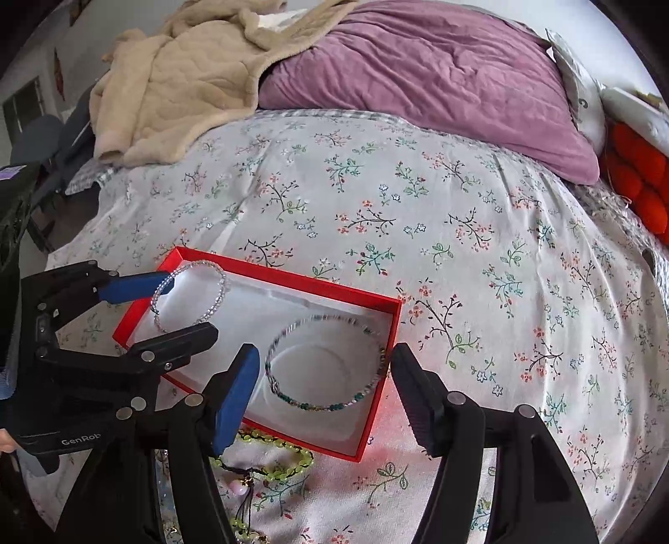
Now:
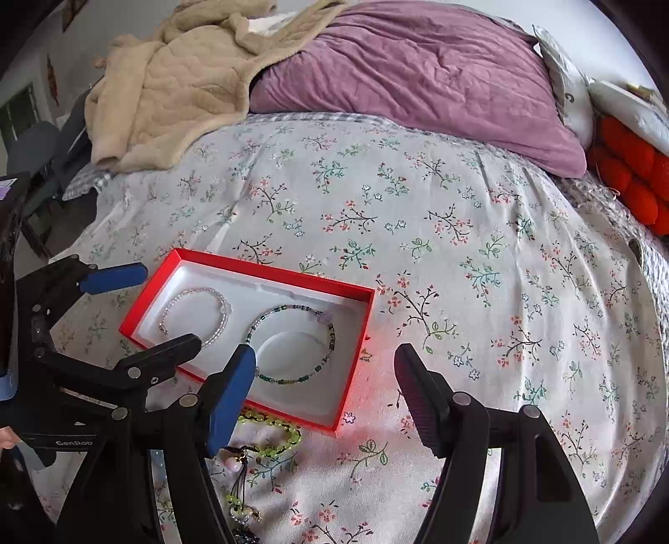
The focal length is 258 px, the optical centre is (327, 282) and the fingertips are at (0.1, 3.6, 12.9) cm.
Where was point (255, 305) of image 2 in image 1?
[265, 312]
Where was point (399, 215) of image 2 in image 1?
[419, 218]
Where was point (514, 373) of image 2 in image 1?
[536, 389]
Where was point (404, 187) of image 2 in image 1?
[424, 188]
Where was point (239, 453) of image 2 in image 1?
[245, 476]
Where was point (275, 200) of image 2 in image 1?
[286, 198]
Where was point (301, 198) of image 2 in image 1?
[313, 197]
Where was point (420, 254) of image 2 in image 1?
[442, 260]
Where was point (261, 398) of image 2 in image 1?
[271, 420]
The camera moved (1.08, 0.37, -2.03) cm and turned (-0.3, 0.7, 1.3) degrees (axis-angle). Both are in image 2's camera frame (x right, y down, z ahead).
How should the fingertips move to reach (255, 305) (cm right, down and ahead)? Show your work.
Match in image 1: (265, 312)
Lens distortion: small
Corrected for the turn = (265, 312) rotated by (0.3, -0.7, -1.3) degrees = (262, 312)
Disparity in x = 262 - 255 = 7 px, too small to triangulate
Depth ≈ 18.8 cm
Right of the camera ≈ -5.4 cm
Down from the camera ≈ 1.7 cm
Offset = (right, down, depth) - fingertips = (-5.4, 1.7, 18.8) - (0.1, 3.6, 12.9) = (-5.5, -1.9, 5.9) cm
Would closing now pinch that exact spot? no
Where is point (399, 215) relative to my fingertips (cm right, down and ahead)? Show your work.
Match in image 1: (419, 218)
Lens distortion: too large to triangulate
Depth ≈ 27.6 cm
Right of the camera ≈ 8.2 cm
Down from the camera ≈ -7.6 cm
Offset = (right, down, depth) - fingertips = (8.2, -7.6, 27.6) - (0.1, 3.6, 12.9) = (8.1, -11.2, 14.7) cm
Would closing now pinch that exact spot? no
